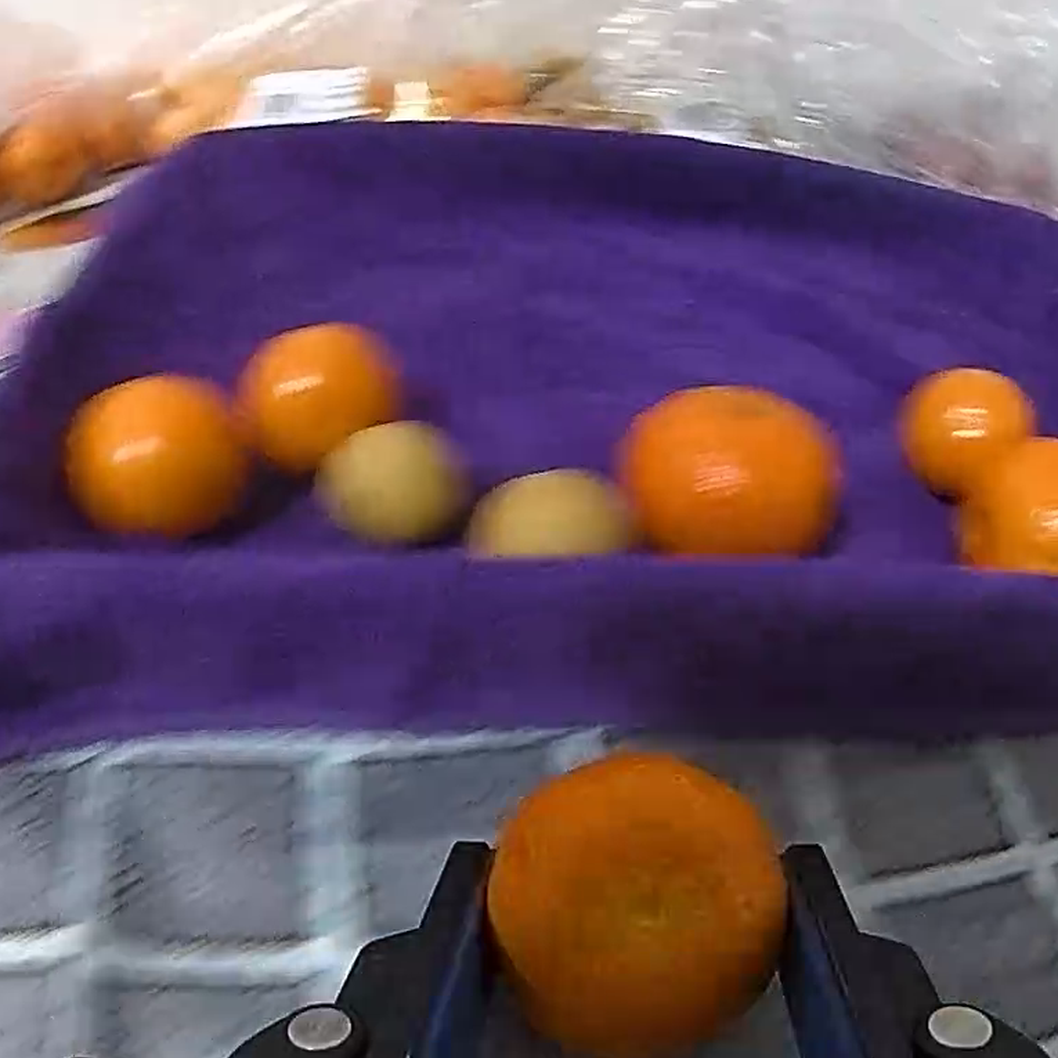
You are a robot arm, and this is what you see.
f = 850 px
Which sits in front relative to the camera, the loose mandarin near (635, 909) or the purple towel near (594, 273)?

the loose mandarin

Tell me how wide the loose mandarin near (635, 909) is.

3.8 cm

